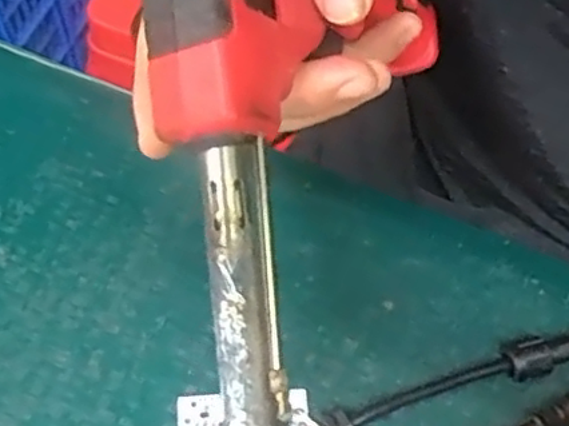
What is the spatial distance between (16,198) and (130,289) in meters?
0.060

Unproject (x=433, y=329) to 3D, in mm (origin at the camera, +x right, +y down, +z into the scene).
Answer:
(50, 39, 262)

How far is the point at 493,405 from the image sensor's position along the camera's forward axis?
247mm

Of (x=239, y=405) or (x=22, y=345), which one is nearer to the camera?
(x=239, y=405)

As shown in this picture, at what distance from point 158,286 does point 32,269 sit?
4.6 cm

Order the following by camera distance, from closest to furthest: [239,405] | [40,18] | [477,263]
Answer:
[239,405] → [477,263] → [40,18]

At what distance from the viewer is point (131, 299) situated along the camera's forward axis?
0.873ft

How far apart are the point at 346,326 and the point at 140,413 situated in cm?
7.4

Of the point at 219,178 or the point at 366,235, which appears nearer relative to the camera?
the point at 219,178

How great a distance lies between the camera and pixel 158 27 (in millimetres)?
198

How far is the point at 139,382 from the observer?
0.829 ft

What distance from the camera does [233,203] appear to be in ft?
0.651

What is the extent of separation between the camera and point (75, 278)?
0.890 ft

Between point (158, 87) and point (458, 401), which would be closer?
point (158, 87)

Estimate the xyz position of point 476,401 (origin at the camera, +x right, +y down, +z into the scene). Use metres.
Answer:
(0.061, 0.060, 0.248)

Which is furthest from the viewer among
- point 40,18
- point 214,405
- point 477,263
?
point 40,18

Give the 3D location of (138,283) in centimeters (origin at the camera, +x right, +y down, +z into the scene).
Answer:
(-5.2, 2.5, 26.9)

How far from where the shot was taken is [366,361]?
25.8 centimetres

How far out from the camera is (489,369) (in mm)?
252

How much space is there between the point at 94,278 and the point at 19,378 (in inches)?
1.66

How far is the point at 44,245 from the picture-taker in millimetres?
277

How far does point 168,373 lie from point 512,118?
17.5 centimetres
